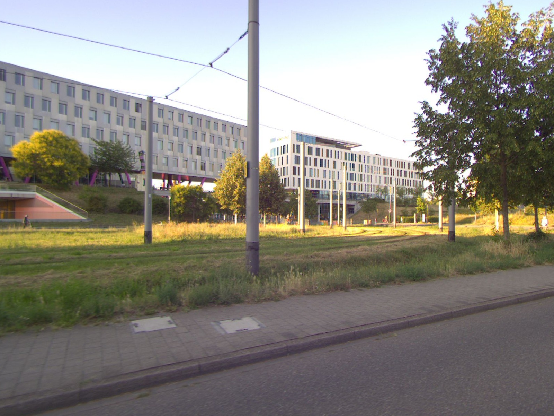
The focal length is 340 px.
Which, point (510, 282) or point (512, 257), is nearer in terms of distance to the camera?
point (510, 282)

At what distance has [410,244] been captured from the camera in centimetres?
1327

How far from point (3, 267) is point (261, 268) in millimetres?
5583

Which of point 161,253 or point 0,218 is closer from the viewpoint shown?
point 161,253

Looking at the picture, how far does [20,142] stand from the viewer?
172 ft

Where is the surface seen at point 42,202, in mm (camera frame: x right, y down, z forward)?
(-35023, -693, 52537)

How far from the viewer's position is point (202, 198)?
189 ft

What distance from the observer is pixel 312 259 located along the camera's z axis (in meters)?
9.43

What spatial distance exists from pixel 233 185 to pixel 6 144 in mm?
46577

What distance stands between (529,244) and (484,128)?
263 inches

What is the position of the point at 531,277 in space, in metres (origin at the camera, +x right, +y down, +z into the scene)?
(5.91, 1.54, 7.65)

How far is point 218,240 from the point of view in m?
14.6

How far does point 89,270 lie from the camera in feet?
23.7

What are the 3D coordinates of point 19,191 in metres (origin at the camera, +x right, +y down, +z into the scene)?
(-38.00, -2.35, 52.06)

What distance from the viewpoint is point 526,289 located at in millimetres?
6539

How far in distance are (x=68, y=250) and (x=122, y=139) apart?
199 feet

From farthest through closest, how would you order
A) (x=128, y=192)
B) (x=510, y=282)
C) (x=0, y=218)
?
(x=128, y=192)
(x=0, y=218)
(x=510, y=282)

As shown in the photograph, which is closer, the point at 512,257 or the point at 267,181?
the point at 512,257

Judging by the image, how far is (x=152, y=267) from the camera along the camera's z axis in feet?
25.4

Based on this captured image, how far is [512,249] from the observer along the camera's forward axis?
11021 mm

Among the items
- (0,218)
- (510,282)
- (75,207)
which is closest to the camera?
(510,282)

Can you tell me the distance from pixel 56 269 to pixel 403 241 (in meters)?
12.2

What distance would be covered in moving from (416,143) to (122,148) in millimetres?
61763
